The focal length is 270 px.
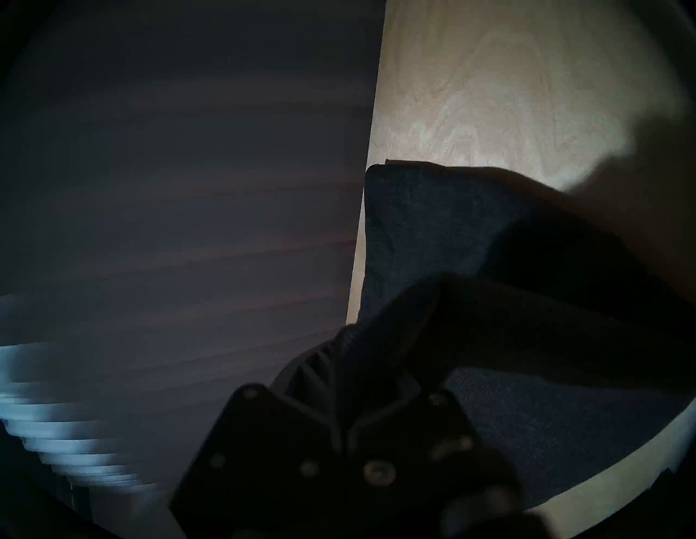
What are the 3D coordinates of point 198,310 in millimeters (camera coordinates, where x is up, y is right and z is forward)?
(-156, -531, 930)

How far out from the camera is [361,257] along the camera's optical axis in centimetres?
35.6

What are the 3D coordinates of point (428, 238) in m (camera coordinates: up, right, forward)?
(0.022, 0.063, 0.193)

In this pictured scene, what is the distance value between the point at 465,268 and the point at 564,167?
0.258 ft

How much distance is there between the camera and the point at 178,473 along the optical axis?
1.653 metres

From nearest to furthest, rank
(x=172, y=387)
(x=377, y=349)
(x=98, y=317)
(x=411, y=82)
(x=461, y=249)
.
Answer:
(x=377, y=349)
(x=461, y=249)
(x=411, y=82)
(x=98, y=317)
(x=172, y=387)

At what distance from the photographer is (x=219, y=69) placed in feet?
1.793

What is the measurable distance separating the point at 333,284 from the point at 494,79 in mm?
1003

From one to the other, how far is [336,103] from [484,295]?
0.756 metres

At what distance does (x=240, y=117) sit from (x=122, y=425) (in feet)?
5.165

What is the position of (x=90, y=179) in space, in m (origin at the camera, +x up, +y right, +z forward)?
(0.229, -0.651, 0.558)

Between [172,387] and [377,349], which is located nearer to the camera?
[377,349]

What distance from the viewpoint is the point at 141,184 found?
2.056ft

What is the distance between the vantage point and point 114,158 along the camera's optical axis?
55.9cm

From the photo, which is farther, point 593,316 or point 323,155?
point 323,155

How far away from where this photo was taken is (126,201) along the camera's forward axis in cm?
63.1

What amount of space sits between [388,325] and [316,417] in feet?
0.148

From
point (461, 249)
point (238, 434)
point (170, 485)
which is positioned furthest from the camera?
point (170, 485)

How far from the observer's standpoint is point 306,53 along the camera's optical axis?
1.946 ft

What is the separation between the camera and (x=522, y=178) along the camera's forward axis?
0.459 feet

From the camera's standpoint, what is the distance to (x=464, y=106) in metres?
0.166

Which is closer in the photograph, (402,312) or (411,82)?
(402,312)

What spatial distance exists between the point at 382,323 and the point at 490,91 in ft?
0.517
